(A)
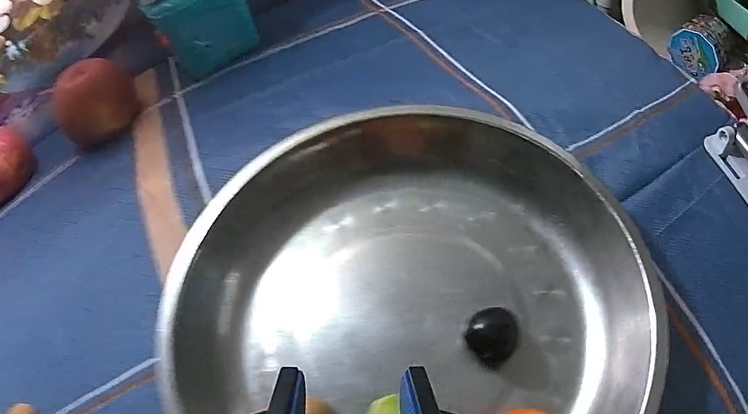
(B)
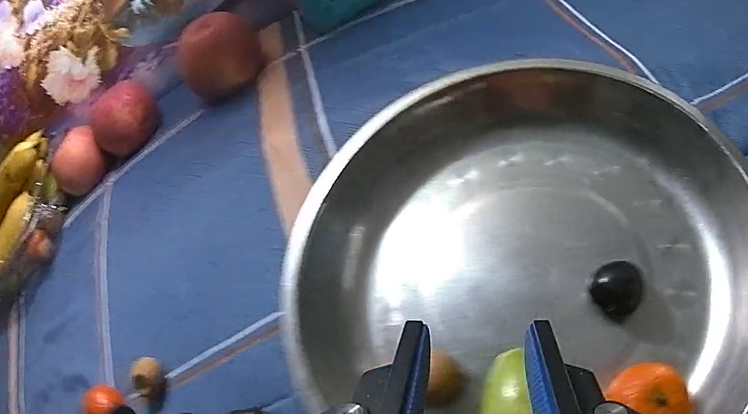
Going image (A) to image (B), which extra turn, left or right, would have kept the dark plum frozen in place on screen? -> right
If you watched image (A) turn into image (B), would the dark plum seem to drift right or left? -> right
